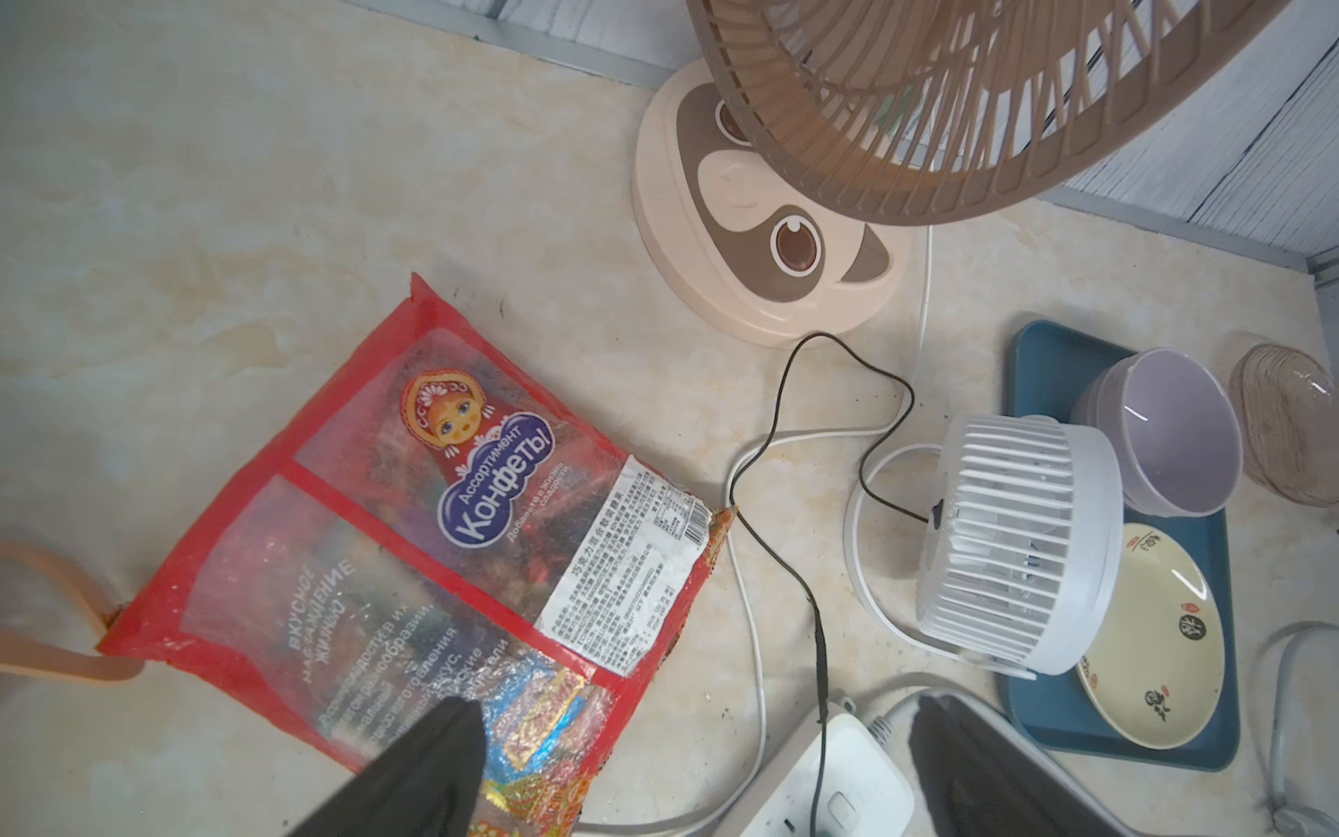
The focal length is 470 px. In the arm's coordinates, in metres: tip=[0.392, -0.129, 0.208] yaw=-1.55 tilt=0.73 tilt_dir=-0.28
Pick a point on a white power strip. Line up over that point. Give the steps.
White power strip: pixel (867, 803)
Spot straight below the gripper: (603, 609)
Gap right in the picture ≈ 0.154 m
Gap up in the picture ≈ -0.106 m
Picture right, in the arm's axes = (cos(yaw), sin(yaw)) = (cos(-1.55), sin(-1.55)) = (0.021, -1.000)
Picture up, in the arm's axes = (-sin(yaw), cos(yaw)) = (1.000, 0.021)
Move = gap right × picture right + gap up × picture up = 0.154 × (0.021, -1.000) + (-0.106) × (1.000, 0.021) = (-0.103, -0.156) m
Goal = tip + move = (0.392, -0.129) + (-0.103, -0.156) = (0.289, -0.285) m
Length of the move = √((-0.103)² + (-0.156)²) = 0.187 m
Lined up to begin with (within 0.02 m)? 0.187 ≥ 0.02, so no
